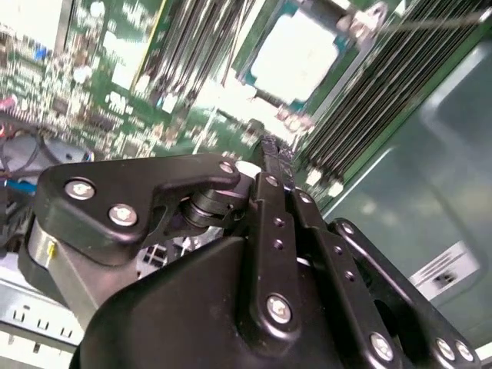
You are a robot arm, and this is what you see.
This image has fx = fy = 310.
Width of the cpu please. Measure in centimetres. 4.2 cm
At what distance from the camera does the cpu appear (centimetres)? 18.8 cm
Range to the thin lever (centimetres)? 17.7 cm
